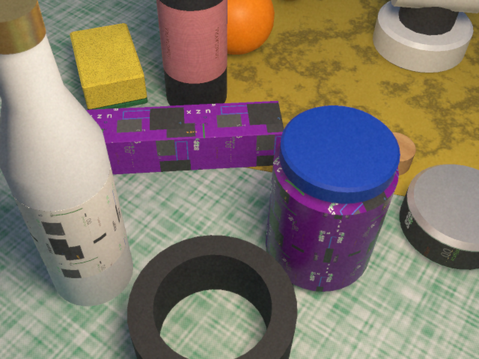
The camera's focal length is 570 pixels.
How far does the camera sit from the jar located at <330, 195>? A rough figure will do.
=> 34 centimeters.
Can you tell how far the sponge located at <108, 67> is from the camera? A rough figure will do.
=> 53 centimeters.
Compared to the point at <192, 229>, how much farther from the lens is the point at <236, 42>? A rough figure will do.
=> 11 centimeters.
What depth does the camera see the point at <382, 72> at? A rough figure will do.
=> 59 centimeters.
